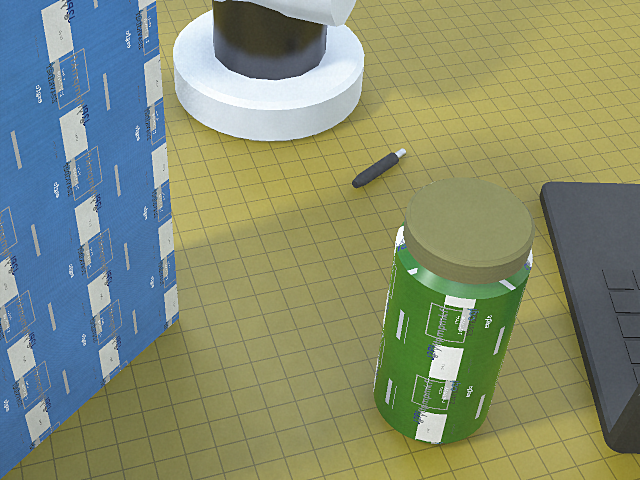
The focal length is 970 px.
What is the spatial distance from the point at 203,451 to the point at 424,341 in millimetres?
135

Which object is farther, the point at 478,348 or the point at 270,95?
the point at 270,95

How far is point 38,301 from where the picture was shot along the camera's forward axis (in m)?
0.446

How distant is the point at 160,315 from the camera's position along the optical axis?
1.796 feet

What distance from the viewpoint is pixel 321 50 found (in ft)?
2.286

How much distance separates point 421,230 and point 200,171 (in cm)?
26.9

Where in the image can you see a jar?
(451, 307)

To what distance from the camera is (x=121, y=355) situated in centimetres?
53.1

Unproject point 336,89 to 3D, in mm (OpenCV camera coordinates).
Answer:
(12, -106, 682)

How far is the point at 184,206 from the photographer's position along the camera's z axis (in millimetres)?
637

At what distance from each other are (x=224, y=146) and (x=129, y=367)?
201 mm

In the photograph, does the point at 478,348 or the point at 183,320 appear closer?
the point at 478,348

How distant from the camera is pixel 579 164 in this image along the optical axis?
0.690m

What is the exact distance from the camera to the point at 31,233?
420 millimetres

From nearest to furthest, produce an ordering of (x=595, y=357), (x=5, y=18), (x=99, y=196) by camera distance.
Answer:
(x=5, y=18) → (x=99, y=196) → (x=595, y=357)

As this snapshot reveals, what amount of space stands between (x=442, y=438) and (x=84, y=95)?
25.1cm

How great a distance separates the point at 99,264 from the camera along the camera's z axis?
47.4 centimetres

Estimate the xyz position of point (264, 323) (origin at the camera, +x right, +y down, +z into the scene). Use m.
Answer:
(-0.033, 0.049, 0.569)
